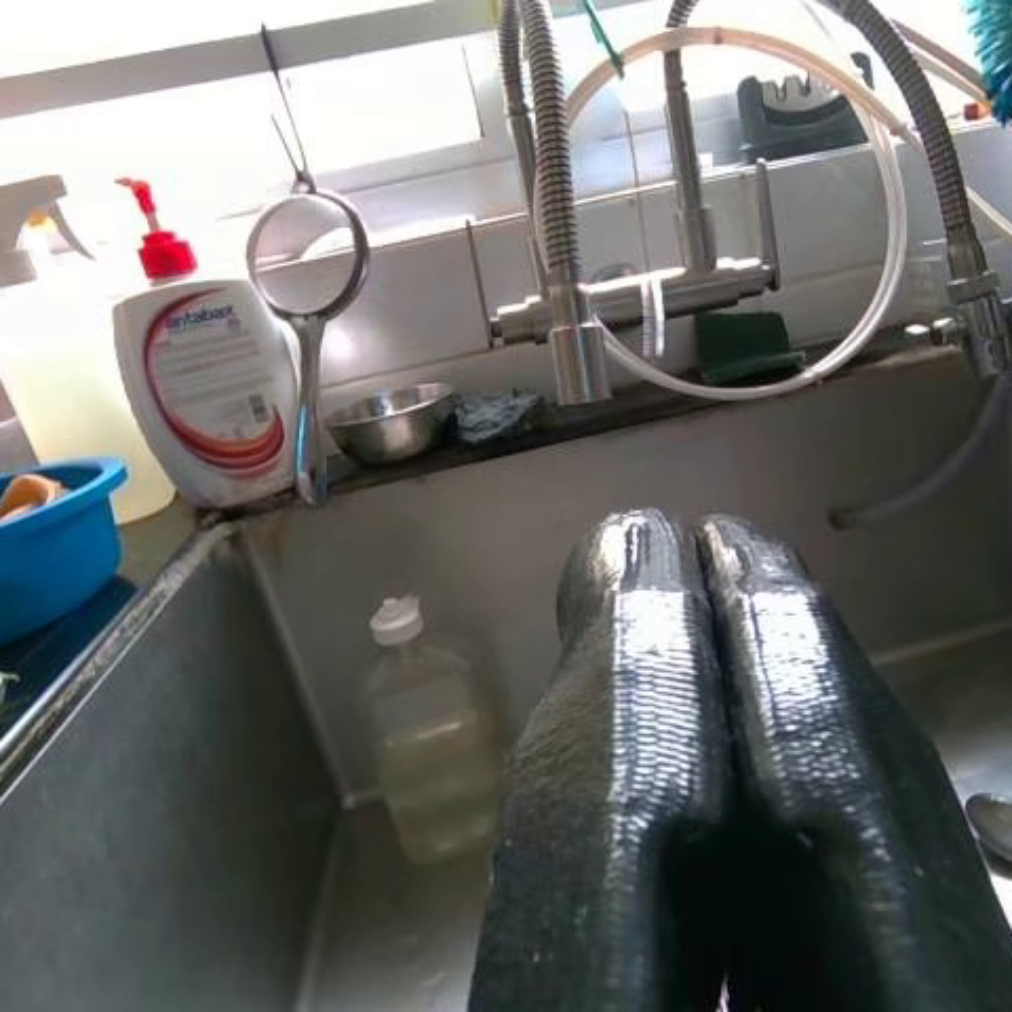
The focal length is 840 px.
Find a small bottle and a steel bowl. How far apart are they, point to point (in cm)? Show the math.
Small bottle: pixel (439, 764), depth ≈ 51.0 cm
Steel bowl: pixel (388, 426), depth ≈ 51.4 cm
Offset across the image ≈ 20.9 cm
Depth offset = 51.4 − 51.0 = 0.4 cm
Straight-line distance = √(offset across the image² + depth offset²) = √(20.9² + 0.4²) = 20.9 cm
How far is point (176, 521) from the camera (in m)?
0.510
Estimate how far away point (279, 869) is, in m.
0.454
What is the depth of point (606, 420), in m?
0.533
